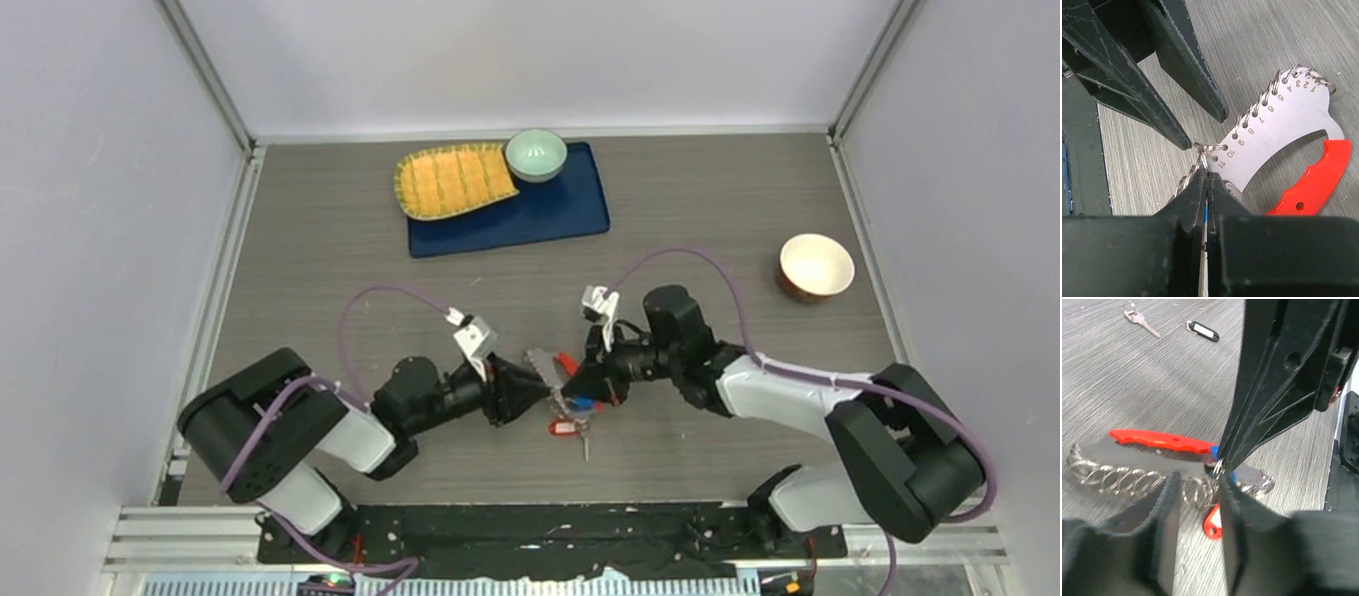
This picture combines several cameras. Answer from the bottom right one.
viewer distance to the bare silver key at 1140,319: 0.315 m.
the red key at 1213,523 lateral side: Right.
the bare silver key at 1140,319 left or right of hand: Left.
